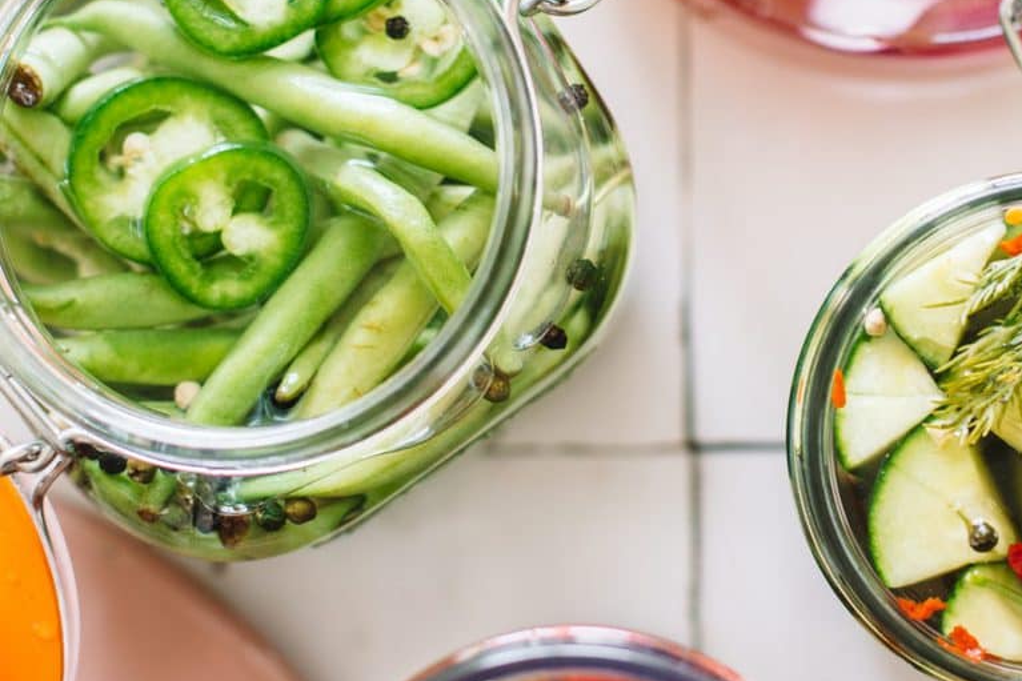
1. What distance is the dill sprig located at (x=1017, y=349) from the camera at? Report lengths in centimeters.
It's 39.3 cm away.
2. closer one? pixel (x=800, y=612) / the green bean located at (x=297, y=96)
It looks like the green bean located at (x=297, y=96) is nearer.
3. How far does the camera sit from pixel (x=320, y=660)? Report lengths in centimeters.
It's 47.6 cm away.
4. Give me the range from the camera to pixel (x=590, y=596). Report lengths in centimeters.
The depth is 47.3 cm.
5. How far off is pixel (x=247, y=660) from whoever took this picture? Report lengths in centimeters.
About 46.6 cm.
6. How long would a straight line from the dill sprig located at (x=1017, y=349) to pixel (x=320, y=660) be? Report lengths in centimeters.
They're about 15.7 cm apart.
